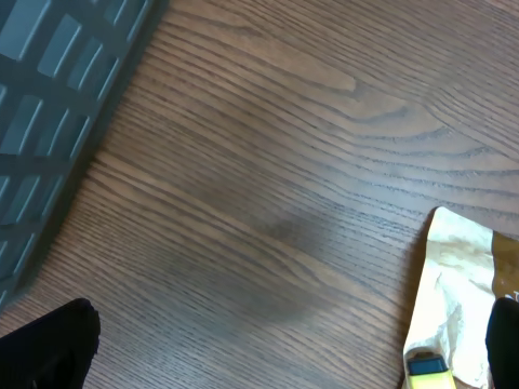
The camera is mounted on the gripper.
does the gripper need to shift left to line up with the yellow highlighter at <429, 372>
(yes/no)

no

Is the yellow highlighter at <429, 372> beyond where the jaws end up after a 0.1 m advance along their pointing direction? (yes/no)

no

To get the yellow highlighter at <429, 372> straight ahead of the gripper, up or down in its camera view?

down

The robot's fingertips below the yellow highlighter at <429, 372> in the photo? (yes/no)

no

